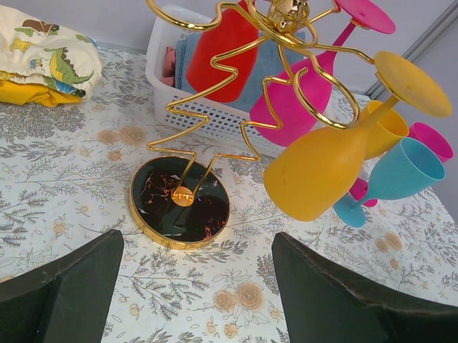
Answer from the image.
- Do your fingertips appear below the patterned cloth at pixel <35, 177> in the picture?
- Yes.
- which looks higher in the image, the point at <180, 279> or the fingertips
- The fingertips.
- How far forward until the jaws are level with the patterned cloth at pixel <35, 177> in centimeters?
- 21.2 cm.
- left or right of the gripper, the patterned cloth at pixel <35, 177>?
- Left.
